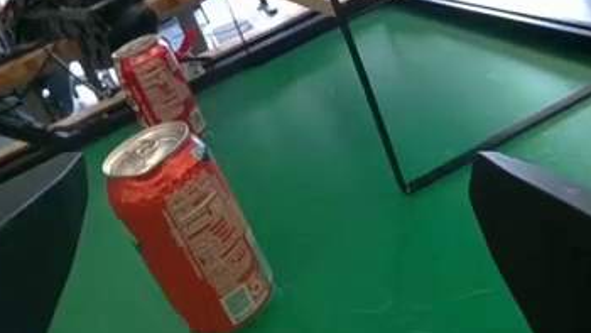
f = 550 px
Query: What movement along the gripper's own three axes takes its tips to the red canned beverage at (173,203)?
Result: left 5.0 cm, down 10.8 cm, forward 16.6 cm
